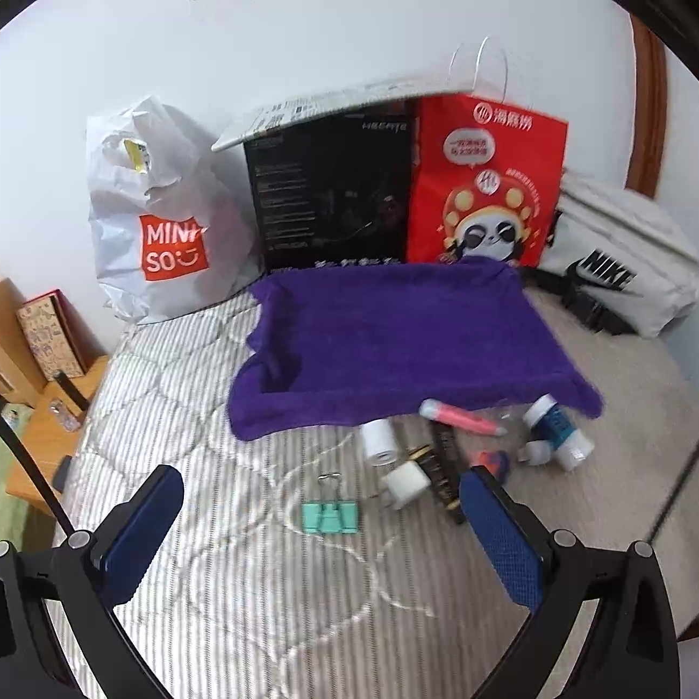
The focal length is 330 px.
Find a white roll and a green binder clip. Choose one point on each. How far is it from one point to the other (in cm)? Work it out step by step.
White roll: at (380, 447), depth ≈ 26.3 cm
Green binder clip: at (335, 515), depth ≈ 24.7 cm
Difference in the image plane ≈ 6.5 cm
Depth difference = 26.3 − 24.7 = 1.6 cm
Distance = √(difference in the image plane² + depth difference²) = √(6.5² + 1.6²) = 6.7 cm
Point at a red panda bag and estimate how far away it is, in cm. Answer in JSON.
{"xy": [487, 176], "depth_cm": 34.1}
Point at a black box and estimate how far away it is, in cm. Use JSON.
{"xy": [329, 180], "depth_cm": 36.7}
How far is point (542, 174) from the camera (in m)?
0.325
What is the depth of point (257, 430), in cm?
30.6
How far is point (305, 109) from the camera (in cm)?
27.0
